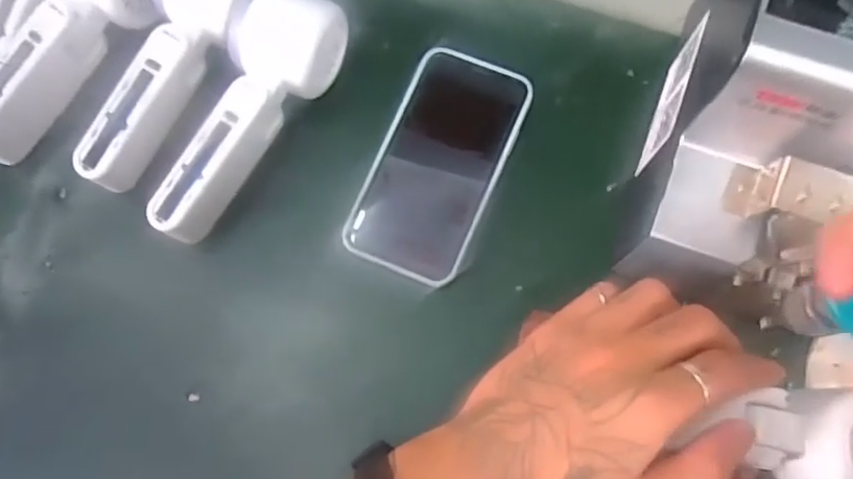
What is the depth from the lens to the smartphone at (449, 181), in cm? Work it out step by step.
Edges: (482, 60), (392, 270)
Physical size across the view ≈ 14.0 cm
Size in the image = sqrt((482 - 392)^2 + (270 - 60)^2) = 228 px
Focal length ≈ 630 px
Depth = focal length * physical size / size in the image = 630 * 14.0 / 228 = 38.7 cm
